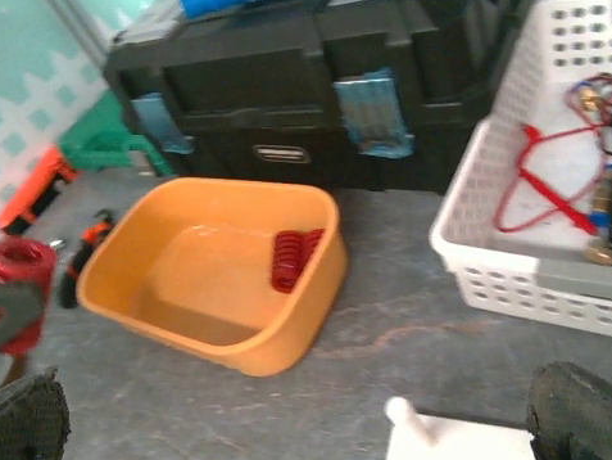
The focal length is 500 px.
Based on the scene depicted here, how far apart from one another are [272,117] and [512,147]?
202 mm

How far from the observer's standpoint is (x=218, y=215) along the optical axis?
0.511 meters

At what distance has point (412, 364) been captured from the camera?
0.357 m

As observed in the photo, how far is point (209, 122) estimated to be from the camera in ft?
1.560

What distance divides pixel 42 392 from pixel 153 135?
0.485 metres

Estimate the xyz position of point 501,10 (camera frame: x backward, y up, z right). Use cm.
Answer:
(-37.5, 16.3, 14.5)

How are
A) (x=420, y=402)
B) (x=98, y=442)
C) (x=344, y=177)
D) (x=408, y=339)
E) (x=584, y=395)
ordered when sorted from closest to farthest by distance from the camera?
(x=584, y=395), (x=420, y=402), (x=408, y=339), (x=98, y=442), (x=344, y=177)

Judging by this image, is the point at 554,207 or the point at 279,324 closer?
the point at 279,324

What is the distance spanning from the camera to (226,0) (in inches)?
16.46

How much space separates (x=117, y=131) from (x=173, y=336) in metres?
0.413

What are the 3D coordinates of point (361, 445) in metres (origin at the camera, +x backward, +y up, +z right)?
(-0.333, -0.142, 0.036)

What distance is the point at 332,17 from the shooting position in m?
0.352

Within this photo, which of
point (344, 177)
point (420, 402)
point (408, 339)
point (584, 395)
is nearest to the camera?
point (584, 395)

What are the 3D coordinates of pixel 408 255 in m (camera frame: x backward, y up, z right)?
(-0.420, -0.021, 0.085)

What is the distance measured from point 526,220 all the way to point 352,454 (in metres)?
0.219

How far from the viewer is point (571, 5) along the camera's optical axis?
431 millimetres

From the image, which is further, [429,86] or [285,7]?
[285,7]

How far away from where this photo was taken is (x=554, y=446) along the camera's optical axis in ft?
0.305

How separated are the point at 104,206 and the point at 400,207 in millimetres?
410

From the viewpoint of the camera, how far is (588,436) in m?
0.081

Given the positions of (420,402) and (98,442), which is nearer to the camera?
(420,402)

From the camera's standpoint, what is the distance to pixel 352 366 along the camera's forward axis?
1.220ft

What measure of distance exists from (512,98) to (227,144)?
26.7cm
